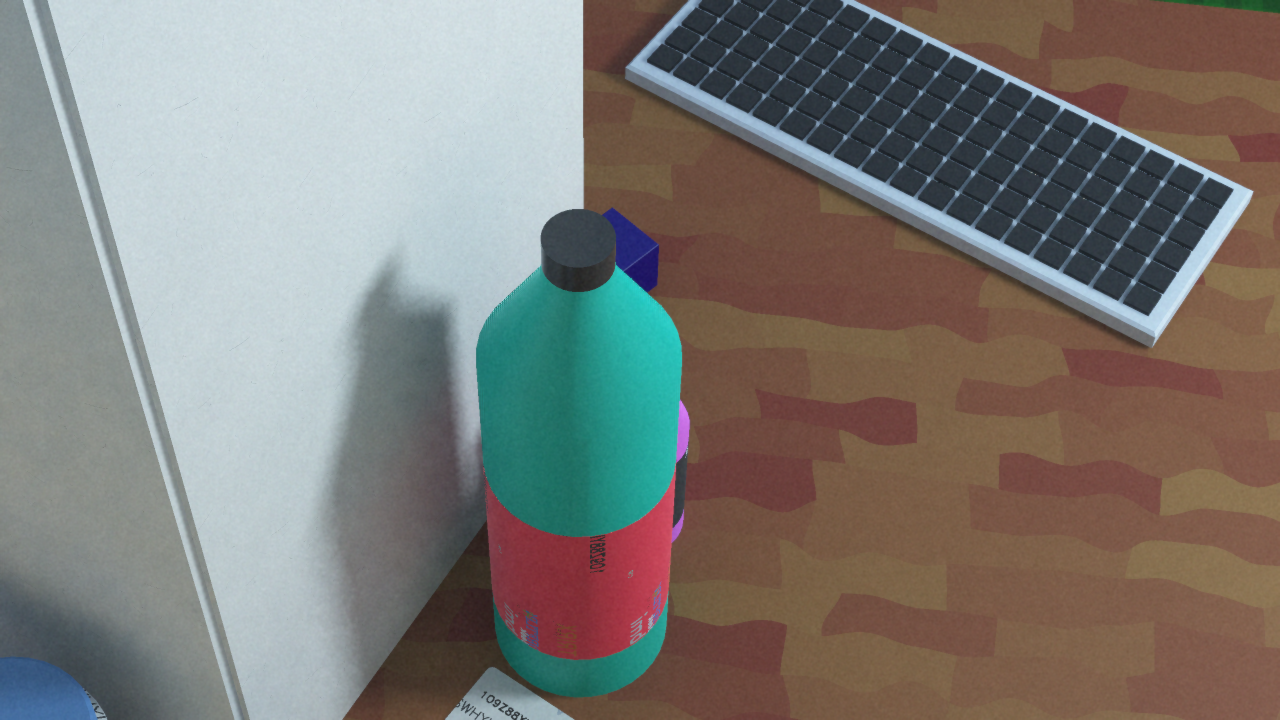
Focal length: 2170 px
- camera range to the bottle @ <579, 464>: 91.5 cm
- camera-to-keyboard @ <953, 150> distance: 128.7 cm
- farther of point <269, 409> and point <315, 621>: point <315, 621>
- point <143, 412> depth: 76.8 cm
